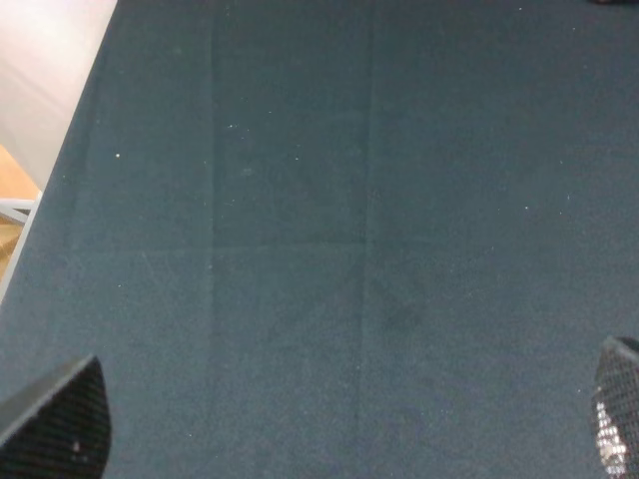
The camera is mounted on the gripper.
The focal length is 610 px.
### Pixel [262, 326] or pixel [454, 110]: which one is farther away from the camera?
Farther: pixel [454, 110]

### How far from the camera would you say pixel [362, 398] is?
Depth: 13.5 in.

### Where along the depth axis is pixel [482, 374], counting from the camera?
That's 13.7 in.

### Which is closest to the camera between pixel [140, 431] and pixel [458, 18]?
The closer one is pixel [140, 431].

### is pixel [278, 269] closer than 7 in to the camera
no

